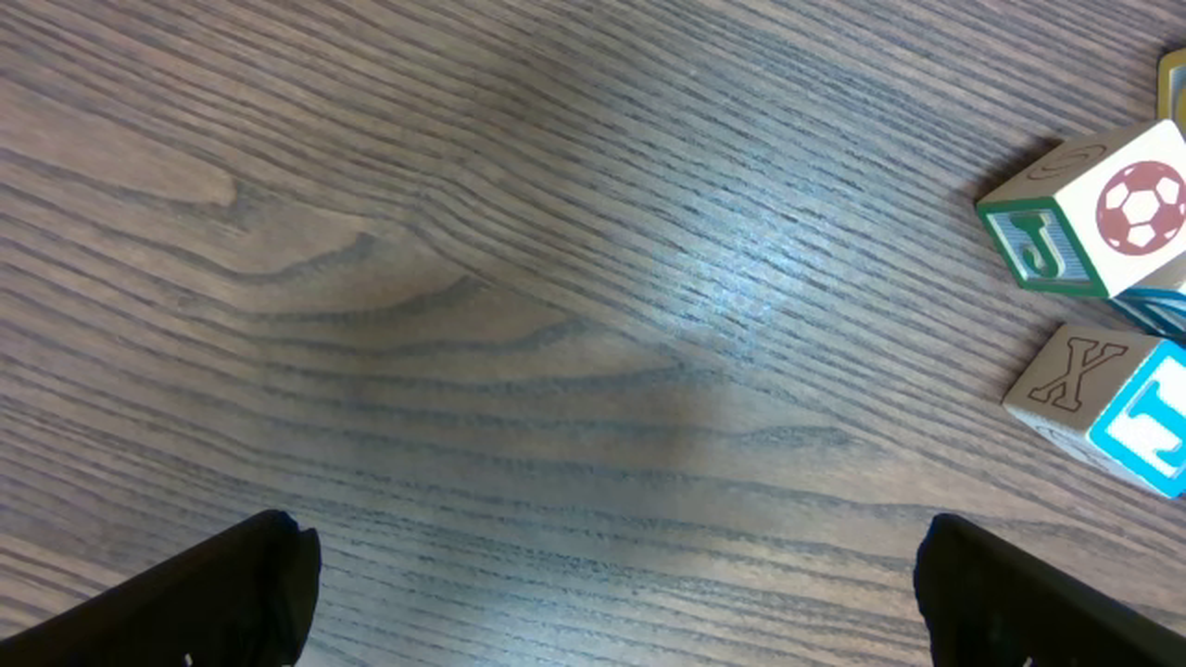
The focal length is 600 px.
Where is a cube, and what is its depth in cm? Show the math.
Position in the image: (1085, 219)
Edges: (1061, 145), (1141, 277)
Span in pixels = √((1141 − 1061)² + (277 − 145)²) = 154 px
Actual span ≈ 3.8 cm
Distance = focal length × actual span ÷ span in pixels = 600 × 3.8 ÷ 154 = 14.8 cm
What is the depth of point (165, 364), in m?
0.168
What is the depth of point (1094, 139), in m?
0.147
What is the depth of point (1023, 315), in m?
0.170
